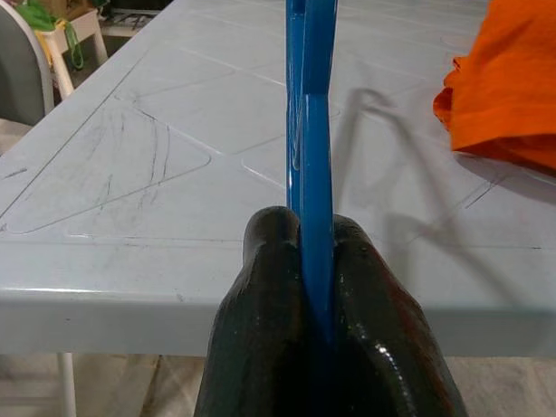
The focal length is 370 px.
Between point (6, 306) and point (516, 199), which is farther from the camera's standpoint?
point (516, 199)

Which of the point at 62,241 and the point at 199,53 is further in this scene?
the point at 199,53

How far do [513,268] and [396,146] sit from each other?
10.8 centimetres

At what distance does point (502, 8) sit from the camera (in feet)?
0.72

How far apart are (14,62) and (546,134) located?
67.5 cm

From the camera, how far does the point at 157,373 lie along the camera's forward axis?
867 mm

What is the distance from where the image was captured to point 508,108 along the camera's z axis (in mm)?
203

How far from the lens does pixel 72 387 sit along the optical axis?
70.4 centimetres

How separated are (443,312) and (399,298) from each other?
9.6 centimetres

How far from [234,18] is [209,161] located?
1.183 feet

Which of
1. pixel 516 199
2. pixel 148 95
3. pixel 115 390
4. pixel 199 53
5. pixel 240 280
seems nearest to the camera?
pixel 240 280

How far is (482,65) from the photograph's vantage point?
221 millimetres

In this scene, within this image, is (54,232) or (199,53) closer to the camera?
(54,232)

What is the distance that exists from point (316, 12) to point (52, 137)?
20.8cm

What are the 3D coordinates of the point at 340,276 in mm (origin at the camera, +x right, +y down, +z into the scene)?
(11, 12, 67)

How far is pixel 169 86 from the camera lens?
302mm

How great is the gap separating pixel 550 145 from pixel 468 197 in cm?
4.9

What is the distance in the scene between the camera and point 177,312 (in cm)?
13.9

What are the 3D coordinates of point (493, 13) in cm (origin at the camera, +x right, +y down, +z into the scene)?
(13.3, -12.1, 22.5)

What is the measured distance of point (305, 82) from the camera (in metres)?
0.09

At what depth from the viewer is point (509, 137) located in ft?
0.67

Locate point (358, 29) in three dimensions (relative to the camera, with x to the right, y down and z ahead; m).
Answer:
(0.107, -0.237, 0.484)

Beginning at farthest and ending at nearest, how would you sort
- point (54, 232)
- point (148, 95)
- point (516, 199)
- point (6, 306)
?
point (148, 95) → point (516, 199) → point (54, 232) → point (6, 306)
